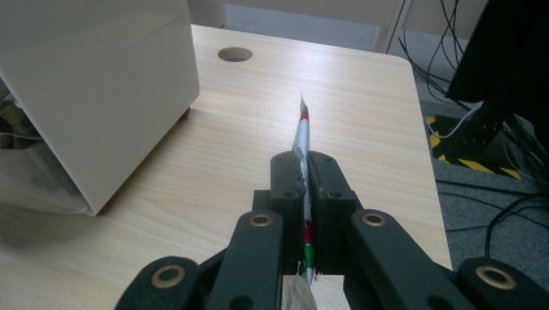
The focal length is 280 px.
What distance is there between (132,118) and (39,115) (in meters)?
0.067

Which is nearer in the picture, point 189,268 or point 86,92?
point 189,268

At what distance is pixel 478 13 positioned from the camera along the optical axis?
4.061 feet

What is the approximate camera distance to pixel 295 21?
2061mm

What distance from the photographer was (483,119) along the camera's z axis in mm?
1174

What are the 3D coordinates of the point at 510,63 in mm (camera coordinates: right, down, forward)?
(887, -341, 1046)

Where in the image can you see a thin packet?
[302,138]

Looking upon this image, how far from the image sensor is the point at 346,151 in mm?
264

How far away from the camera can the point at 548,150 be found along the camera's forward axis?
111.5cm

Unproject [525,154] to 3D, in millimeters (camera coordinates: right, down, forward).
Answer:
(1081, -2, 1204)

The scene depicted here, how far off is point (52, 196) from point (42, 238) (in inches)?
1.82

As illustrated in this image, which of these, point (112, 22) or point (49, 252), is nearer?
point (112, 22)

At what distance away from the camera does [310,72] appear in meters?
0.368

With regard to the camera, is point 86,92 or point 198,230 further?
point 198,230

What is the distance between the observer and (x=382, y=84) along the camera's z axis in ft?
1.170

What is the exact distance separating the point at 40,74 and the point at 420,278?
163mm

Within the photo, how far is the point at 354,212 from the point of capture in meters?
0.076

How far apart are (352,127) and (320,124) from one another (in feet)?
0.110
